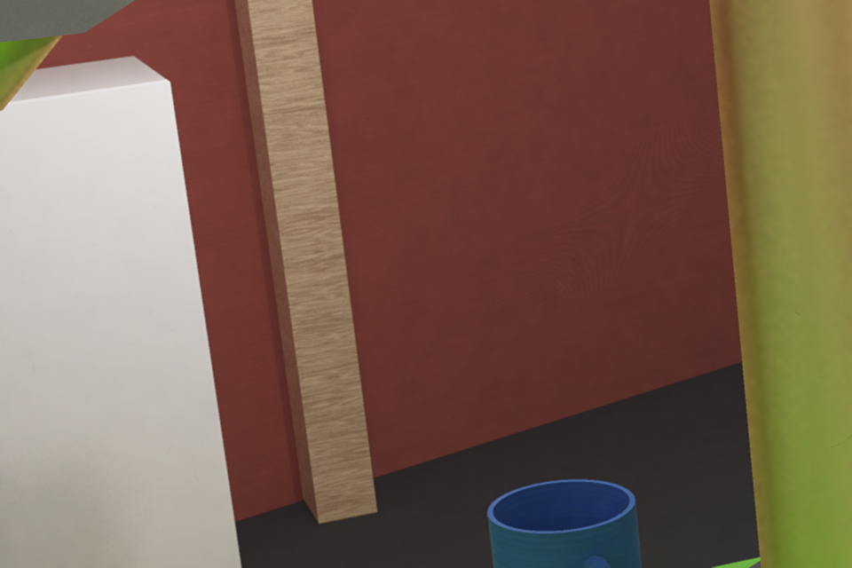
Of the two, the surface at (x=515, y=480) and the surface at (x=173, y=222), the one nearest the camera is the surface at (x=173, y=222).
Of the two, the surface at (x=564, y=43) and the surface at (x=776, y=204), the one nearest the camera is the surface at (x=776, y=204).
Of the two, the surface at (x=485, y=411) and the surface at (x=750, y=554), the one nearest the camera is the surface at (x=750, y=554).
The range from the camera to the surface at (x=314, y=463) is 4.07 metres.
Measured in 3D, the distance from the surface at (x=485, y=411) to the surface at (x=314, y=463) is 0.61 metres.
